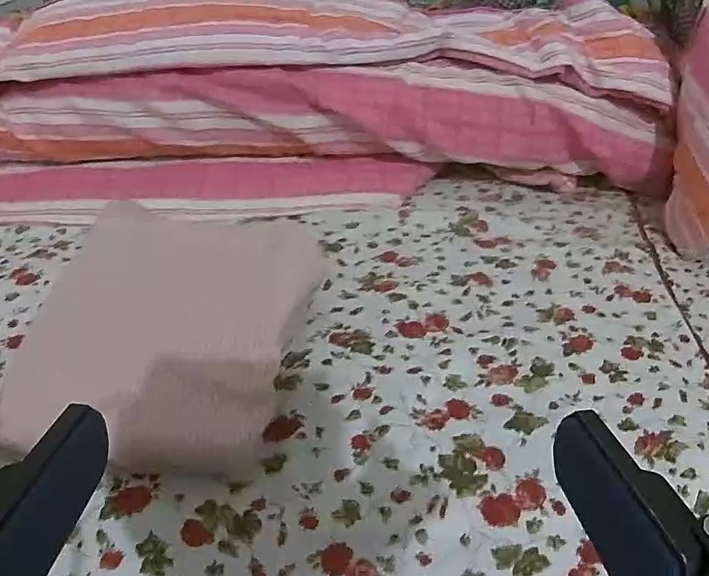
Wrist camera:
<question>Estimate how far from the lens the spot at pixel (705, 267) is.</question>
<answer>485 millimetres.</answer>
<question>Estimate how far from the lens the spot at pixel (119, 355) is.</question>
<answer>305 millimetres.</answer>
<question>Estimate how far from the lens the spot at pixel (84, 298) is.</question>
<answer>359 millimetres.</answer>
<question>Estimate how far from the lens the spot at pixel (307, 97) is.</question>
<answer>531 millimetres.</answer>
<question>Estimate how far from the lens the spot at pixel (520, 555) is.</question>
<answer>255 millimetres.</answer>
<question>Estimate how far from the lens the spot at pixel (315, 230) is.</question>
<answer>516 millimetres.</answer>
